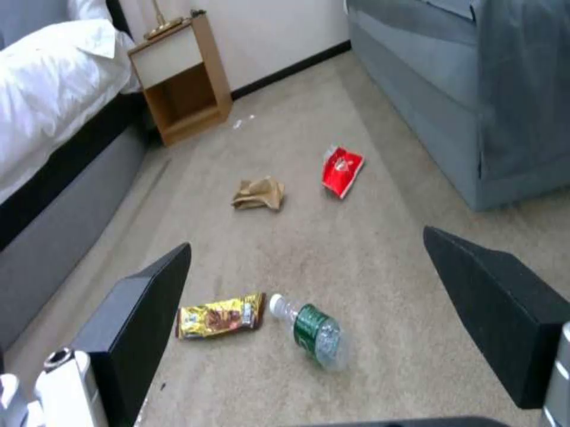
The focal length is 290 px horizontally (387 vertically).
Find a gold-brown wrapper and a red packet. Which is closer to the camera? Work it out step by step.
Gold-brown wrapper: at (221, 316), depth ≈ 63.3 cm
Red packet: at (341, 172), depth ≈ 83.2 cm
Comparison: 63.3 < 83.2
Answer: gold-brown wrapper
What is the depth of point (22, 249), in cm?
91.4
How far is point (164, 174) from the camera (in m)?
1.451
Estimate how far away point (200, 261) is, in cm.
82.9
